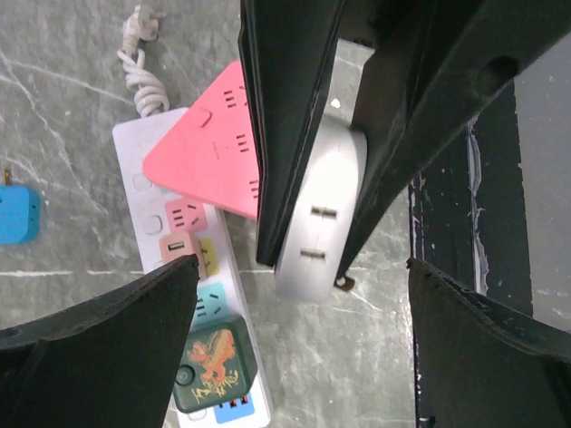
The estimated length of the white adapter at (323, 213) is 0.052 m.
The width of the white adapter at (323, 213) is 0.016 m.
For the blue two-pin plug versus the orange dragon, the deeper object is the blue two-pin plug.
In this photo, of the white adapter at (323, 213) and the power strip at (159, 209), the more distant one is the power strip.
